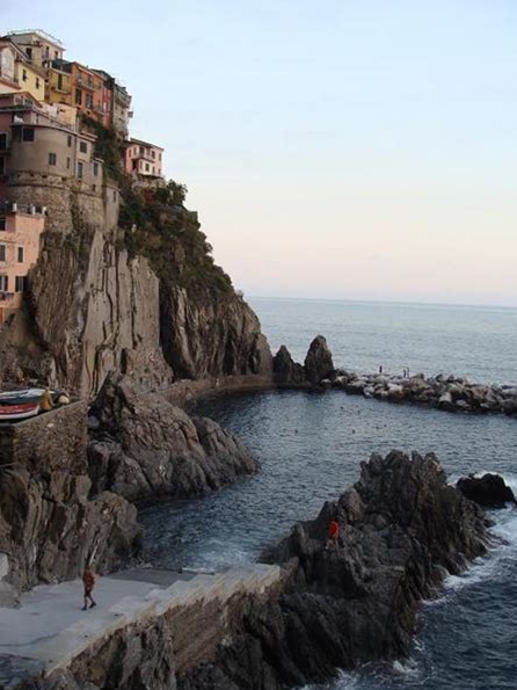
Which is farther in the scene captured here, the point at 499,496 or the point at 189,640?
the point at 499,496

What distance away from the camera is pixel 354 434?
70.0 metres

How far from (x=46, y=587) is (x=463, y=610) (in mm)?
17935

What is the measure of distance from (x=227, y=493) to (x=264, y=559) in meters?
12.6

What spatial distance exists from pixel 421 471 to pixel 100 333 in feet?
123

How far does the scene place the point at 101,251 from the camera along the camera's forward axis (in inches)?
2783

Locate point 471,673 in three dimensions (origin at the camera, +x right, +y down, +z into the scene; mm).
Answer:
(8040, 12402, 28464)

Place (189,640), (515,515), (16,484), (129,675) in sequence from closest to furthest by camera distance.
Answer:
(129,675)
(189,640)
(16,484)
(515,515)

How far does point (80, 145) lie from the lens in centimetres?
6936

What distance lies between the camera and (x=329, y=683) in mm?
27300

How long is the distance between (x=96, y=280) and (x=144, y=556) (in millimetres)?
37347

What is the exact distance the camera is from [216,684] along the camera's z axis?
2480 centimetres

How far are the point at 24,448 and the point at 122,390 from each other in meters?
16.0

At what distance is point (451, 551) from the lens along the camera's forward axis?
1515 inches

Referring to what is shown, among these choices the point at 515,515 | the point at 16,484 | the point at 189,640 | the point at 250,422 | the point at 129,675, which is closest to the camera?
the point at 129,675

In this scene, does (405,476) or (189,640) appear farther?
(405,476)

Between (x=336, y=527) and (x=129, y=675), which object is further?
(x=336, y=527)

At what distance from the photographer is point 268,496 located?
4853 cm

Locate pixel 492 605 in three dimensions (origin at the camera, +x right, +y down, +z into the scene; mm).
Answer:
(10504, 11732, 33877)

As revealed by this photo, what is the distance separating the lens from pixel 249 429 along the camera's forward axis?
2725 inches

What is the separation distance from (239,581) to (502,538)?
65.0 ft

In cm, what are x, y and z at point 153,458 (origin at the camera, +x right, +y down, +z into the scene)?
(-674, 730, 4837)

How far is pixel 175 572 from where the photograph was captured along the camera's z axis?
3395cm
